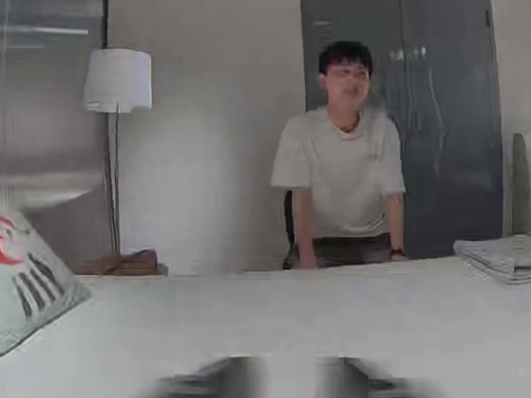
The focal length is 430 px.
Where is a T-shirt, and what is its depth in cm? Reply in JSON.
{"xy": [348, 169], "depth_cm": 147.6}
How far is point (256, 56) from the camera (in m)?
2.758
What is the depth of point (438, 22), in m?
2.836
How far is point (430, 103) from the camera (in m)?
2.868
